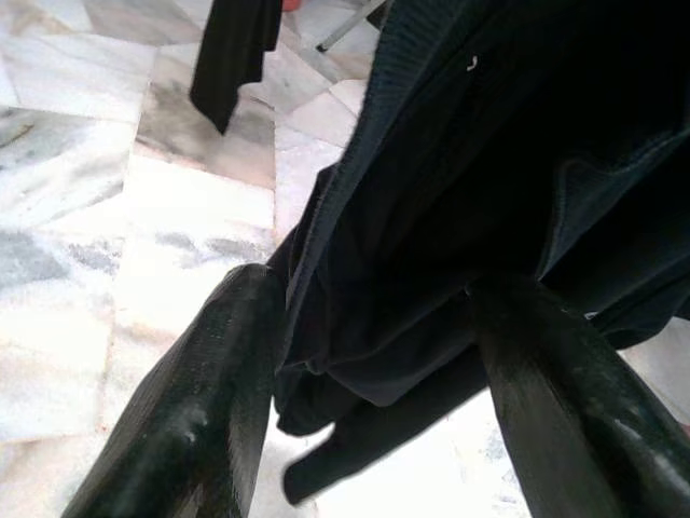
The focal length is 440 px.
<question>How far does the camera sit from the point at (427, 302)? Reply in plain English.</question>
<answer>The point at (427, 302) lies at roughly 10.9 centimeters from the camera.</answer>
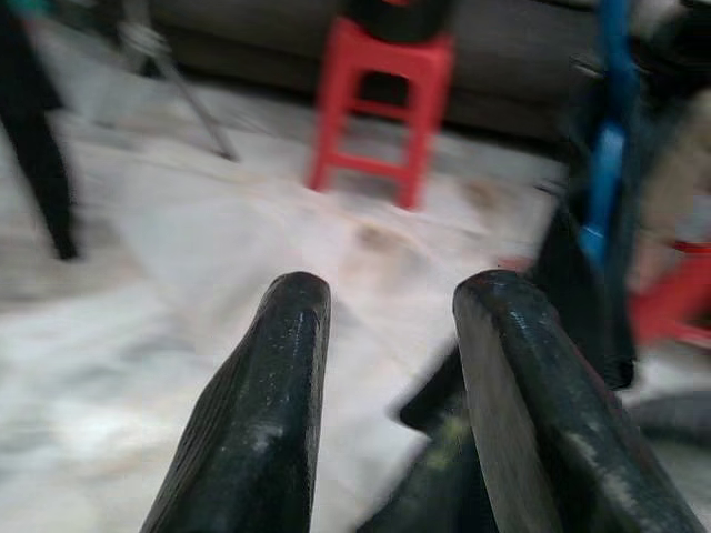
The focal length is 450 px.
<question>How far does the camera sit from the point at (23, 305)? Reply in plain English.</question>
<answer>The point at (23, 305) lies at roughly 89.9 centimeters from the camera.</answer>
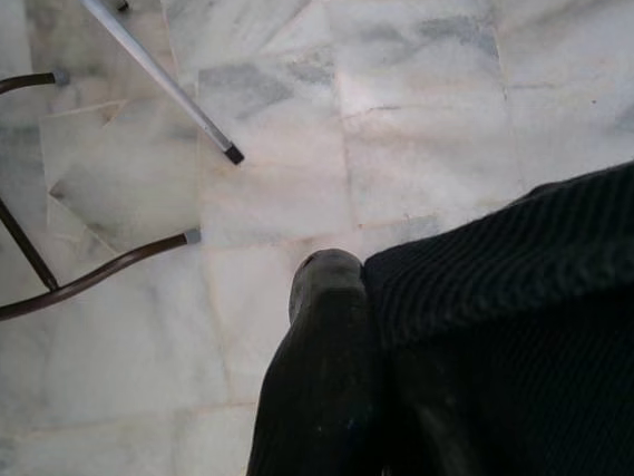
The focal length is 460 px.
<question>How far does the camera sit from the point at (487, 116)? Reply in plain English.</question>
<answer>The point at (487, 116) lies at roughly 71.4 centimeters from the camera.</answer>
